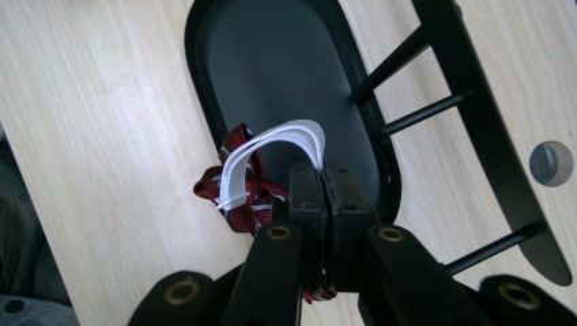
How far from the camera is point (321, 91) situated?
30.1 cm

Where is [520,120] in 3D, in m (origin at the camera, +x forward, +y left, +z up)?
(0.310, -0.246, 0.045)

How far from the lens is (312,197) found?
0.084 meters

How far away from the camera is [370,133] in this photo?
30.1 centimetres

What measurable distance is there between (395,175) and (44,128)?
0.352 m

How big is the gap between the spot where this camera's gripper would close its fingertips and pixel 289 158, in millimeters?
187

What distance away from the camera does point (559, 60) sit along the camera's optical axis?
31.2 cm

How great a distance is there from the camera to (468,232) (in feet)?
1.013

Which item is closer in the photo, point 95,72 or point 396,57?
point 396,57

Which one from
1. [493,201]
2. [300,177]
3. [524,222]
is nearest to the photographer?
[300,177]

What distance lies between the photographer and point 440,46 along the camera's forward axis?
0.127 m

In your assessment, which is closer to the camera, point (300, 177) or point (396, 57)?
point (300, 177)

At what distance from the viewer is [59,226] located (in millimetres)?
295

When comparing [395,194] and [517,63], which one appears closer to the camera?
[395,194]

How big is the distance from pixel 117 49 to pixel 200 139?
0.407 feet

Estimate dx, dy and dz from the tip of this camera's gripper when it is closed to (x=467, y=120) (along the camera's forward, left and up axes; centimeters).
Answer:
(1.9, -7.1, 2.6)

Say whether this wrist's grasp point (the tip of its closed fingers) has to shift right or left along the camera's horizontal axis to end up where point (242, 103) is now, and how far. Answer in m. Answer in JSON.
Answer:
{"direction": "left", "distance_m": 0.054}

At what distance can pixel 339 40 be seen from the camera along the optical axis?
0.300 m

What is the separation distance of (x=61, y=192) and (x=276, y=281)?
328 mm

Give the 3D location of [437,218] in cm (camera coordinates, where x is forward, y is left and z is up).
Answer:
(30.8, -15.6, -5.8)

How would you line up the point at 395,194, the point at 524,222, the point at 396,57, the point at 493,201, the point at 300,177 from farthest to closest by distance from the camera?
the point at 493,201 → the point at 395,194 → the point at 396,57 → the point at 524,222 → the point at 300,177

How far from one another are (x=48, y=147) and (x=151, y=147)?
103 mm

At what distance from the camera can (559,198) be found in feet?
1.020

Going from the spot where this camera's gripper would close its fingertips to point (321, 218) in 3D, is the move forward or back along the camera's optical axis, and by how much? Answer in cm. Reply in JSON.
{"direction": "back", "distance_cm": 3.5}

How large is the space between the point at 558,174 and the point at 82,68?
50.9 centimetres

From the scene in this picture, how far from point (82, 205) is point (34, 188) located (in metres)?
0.050

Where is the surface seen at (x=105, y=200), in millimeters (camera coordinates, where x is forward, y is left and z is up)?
(296, 184, -38)
